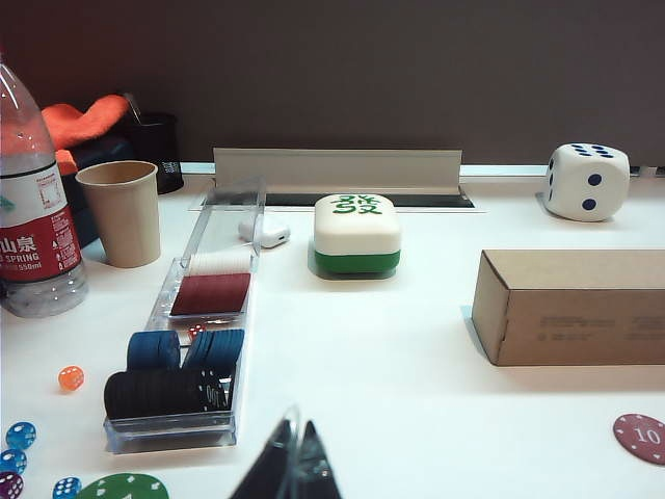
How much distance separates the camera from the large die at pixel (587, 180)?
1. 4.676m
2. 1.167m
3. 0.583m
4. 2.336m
3.

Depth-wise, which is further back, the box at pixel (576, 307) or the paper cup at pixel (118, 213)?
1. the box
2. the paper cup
2.

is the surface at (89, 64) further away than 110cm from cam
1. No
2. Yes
1.

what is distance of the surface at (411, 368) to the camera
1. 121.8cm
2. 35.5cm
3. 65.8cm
2.

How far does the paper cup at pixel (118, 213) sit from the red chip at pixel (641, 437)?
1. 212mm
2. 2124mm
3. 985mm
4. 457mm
4.

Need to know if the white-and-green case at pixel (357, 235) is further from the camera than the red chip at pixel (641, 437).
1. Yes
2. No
1.

